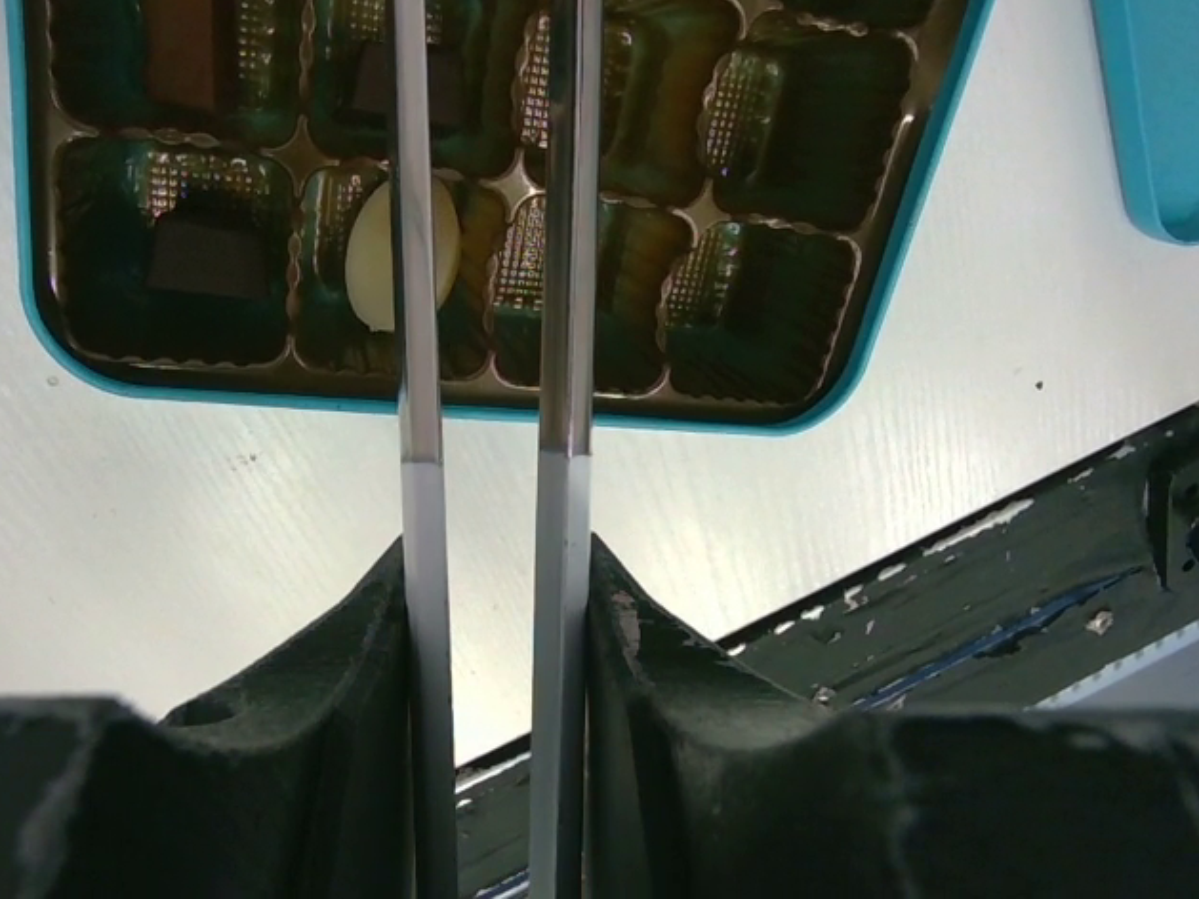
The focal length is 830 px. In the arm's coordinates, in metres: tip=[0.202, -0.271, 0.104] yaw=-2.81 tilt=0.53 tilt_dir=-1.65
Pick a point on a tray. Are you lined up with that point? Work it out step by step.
Tray: at (780, 84)
Going straight down, the gripper lands at: (425, 384)
Error right in the picture ≈ 0.074 m
Error up in the picture ≈ 0.078 m
Picture right, in the arm's axes = (cos(yaw), sin(yaw)) = (cos(-2.81), sin(-2.81)) = (-0.946, -0.326)
Picture up, in the arm's axes = (-sin(yaw), cos(yaw)) = (0.326, -0.946)
Move = error right * picture right + error up * picture up = 0.074 * (-0.946, -0.326) + 0.078 * (0.326, -0.946) = (-0.045, -0.098) m
New position = tip + move = (0.202, -0.271) + (-0.045, -0.098) = (0.157, -0.369) m
Length of the move = sqrt((-0.045)^2 + (-0.098)^2) = 0.108 m
Lined up (within 0.02 m)? 0.108 >= 0.02, so no
